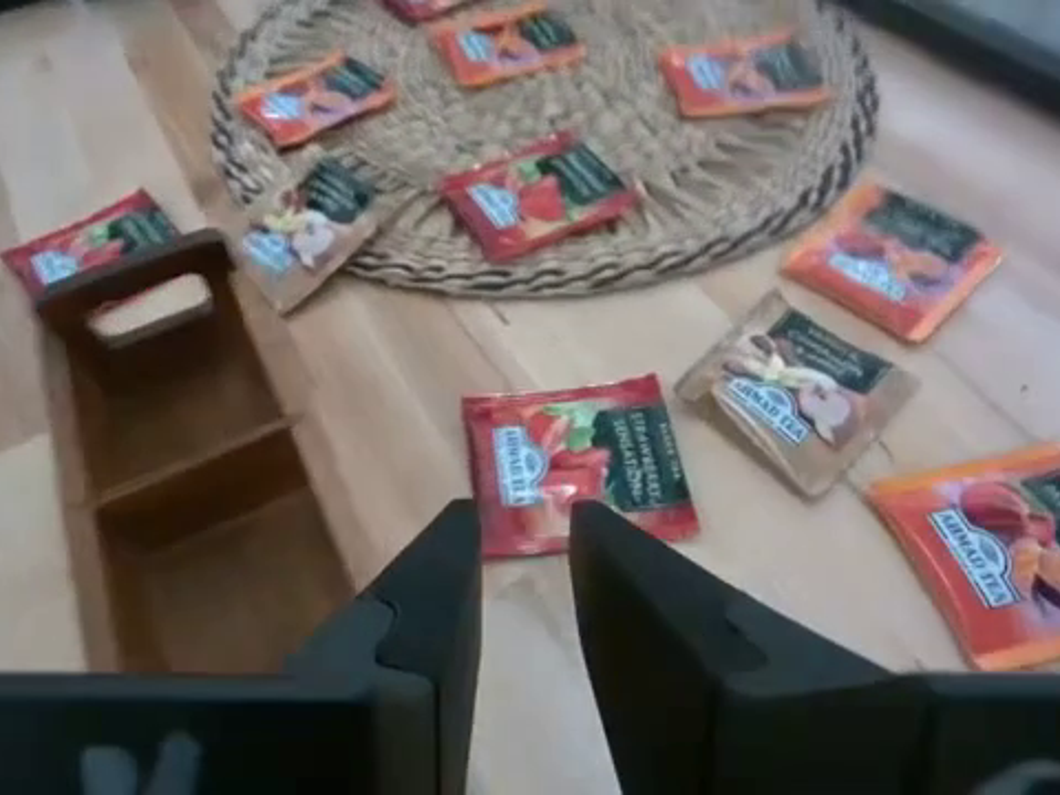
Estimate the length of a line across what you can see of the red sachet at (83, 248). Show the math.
True span ≈ 7.1 cm
Edge pixels: (21, 278), (161, 212)
Apparent span = √((161 - 21)² + (278 - 212)²) = 155 px
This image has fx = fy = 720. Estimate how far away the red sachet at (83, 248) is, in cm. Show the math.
Distance from the camera = focal length × true span / apparent span = 720 × 7.1 / 155 = 33.0 cm
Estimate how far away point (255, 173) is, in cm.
36.6
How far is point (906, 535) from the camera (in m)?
0.235
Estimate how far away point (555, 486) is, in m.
0.252
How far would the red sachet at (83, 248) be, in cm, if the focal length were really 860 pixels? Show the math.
Distance from the camera = focal length × true span / apparent span = 860 × 7.1 / 155 = 39.4 cm
